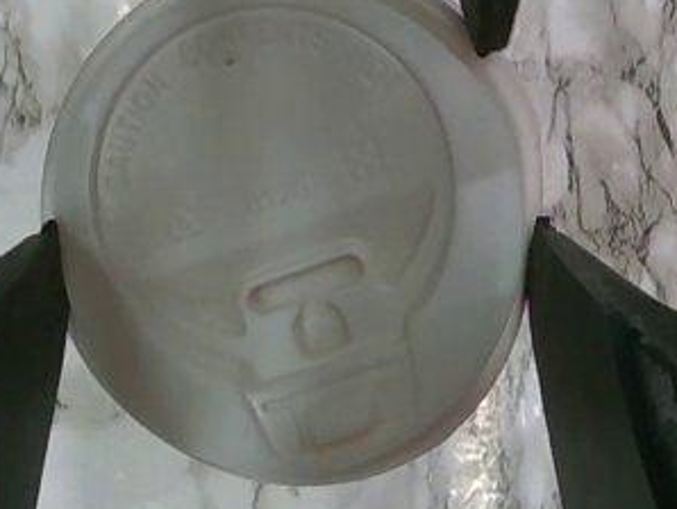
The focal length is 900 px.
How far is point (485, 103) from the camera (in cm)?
14.2
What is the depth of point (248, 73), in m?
0.145
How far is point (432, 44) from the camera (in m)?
0.143
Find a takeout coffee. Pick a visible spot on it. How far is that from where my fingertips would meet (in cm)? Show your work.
Where the fingertips would meet: at (301, 259), depth ≈ 14.9 cm
Takeout coffee: at (285, 217), depth ≈ 14.4 cm
Ahead = object depth − fingertip depth = 14.4 − 14.9 = -0.5 cm
Right of the fingertips ≈ -0.2 cm
Down from the fingertips ≈ -0.7 cm
Distance = √(ahead² + right² + down²) = √((-0.5)² + (-0.2)² + (-0.7)²) = 0.9 cm
